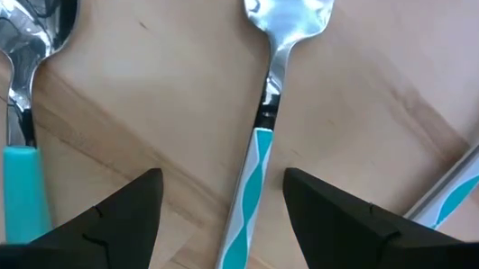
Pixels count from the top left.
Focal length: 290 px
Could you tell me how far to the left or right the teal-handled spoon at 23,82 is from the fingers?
left: 68 millimeters
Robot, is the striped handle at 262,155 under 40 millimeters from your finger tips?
yes
